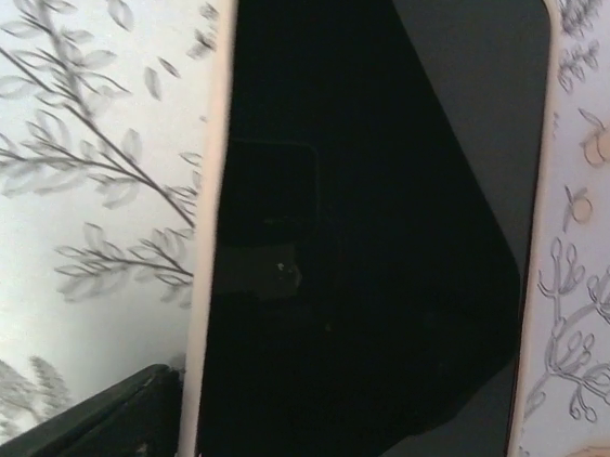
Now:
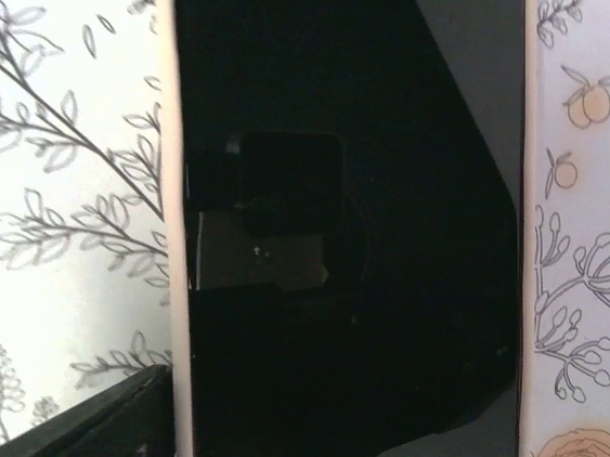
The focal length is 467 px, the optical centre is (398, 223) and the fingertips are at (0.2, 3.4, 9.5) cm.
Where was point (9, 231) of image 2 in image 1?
[69, 263]
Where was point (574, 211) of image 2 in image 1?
[588, 243]
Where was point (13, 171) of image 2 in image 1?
[76, 206]
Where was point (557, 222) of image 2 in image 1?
[573, 253]
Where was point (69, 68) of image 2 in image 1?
[133, 109]
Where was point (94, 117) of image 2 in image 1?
[153, 155]
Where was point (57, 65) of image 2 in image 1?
[122, 106]
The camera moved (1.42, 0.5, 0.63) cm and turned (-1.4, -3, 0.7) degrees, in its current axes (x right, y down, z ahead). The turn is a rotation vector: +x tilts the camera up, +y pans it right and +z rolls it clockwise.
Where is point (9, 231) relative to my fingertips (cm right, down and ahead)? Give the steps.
In image 1: (69, 263)
Lens distortion: small
Corrected for the turn = (69, 263) rotated by (1.4, 3, -0.7) degrees = (105, 254)
Disparity in x = 105 - 9 = 96 px
Pixels from centre = 105 - 398 = -293 px
Depth = (focal length · move right - pixels from centre · move ahead) / disparity = (467 · 1.42 - (-293) · 0.63) / 96 = (663.14 - (-184.59)) / 96 = 847.73 / 96 = 8.8 cm
Right of the camera ≈ -7.5 cm
Down from the camera ≈ 0.2 cm
Offset = (right, down, depth) - fingertips = (-7.5, 0.2, 8.8) - (0.2, 3.4, 9.5) = (-7.7, -3.2, -0.7) cm
Between the fingers? no
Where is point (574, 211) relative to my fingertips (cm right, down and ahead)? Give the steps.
In image 1: (588, 243)
Lens distortion: small
Corrected for the turn = (588, 243) rotated by (1.4, 3, -0.7) degrees = (617, 229)
Disparity in x = 617 - 574 = 43 px
Pixels from centre = 617 - 398 = 219 px
Depth = (focal length · move right - pixels from centre · move ahead) / disparity = (467 · 1.42 - 219 · 0.63) / 43 = (663.14 - 137.97) / 43 = 525.17 / 43 = 12.2 cm
Right of the camera = (x - centre x) · depth / focal length = (574 - 398) · 12.2 / 467 = 4.6 cm
Down from the camera = (y - centre y) · depth / focal length = (211 - 223) · 12.2 / 467 = -0.3 cm
Offset = (right, down, depth) - fingertips = (4.6, -0.3, 12.2) - (0.2, 3.4, 9.5) = (4.4, -3.7, 2.7) cm
Between the fingers? no
